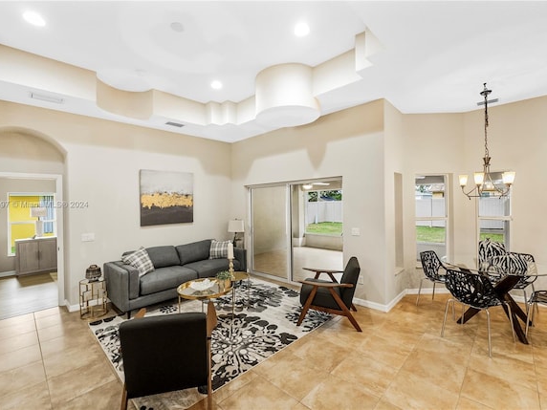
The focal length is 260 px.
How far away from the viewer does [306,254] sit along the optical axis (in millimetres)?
5110

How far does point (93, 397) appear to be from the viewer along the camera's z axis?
2.18 meters

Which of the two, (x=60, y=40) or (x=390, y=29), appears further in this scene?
(x=60, y=40)

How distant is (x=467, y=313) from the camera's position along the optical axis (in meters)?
3.38

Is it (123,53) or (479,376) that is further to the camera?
(123,53)

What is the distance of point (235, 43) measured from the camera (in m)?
2.93

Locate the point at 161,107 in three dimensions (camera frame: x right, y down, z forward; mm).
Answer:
(-1835, -1594, 4249)

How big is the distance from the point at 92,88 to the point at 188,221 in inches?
111

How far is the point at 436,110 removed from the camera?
174 inches

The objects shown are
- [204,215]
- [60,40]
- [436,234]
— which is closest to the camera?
[60,40]

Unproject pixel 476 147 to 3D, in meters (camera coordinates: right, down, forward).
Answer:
(3.44, -0.97, 4.44)

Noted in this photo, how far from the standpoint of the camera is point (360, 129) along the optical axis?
404cm

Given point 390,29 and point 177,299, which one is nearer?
point 390,29

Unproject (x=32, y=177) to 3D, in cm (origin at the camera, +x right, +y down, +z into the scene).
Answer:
(-373, -43, 401)

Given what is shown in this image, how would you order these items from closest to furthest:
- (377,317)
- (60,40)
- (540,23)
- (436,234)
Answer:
(540,23)
(60,40)
(377,317)
(436,234)

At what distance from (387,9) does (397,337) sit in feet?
11.0

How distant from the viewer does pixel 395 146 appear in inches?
165

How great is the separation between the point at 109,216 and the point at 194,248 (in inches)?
62.1

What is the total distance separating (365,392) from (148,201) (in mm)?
4445

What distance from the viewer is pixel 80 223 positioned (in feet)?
13.6

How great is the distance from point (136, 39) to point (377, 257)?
4145mm

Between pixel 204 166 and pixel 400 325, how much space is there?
4651 millimetres

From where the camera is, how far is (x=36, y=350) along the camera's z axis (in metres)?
2.92
